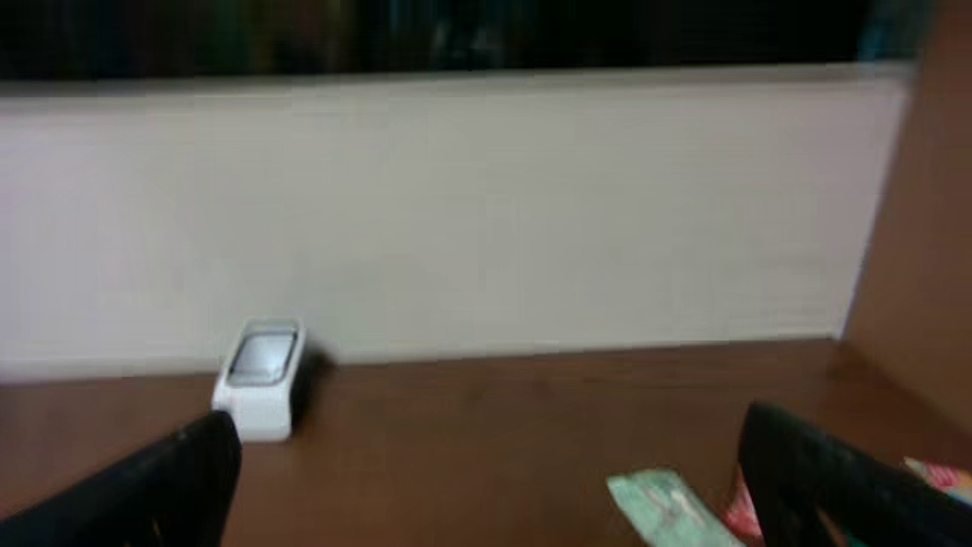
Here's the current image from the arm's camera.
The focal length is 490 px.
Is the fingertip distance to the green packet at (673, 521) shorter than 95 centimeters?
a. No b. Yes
b. Yes
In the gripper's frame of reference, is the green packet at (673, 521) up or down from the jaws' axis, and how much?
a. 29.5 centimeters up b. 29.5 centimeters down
b. 29.5 centimeters down
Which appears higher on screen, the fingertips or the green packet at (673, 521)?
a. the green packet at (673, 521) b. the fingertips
b. the fingertips
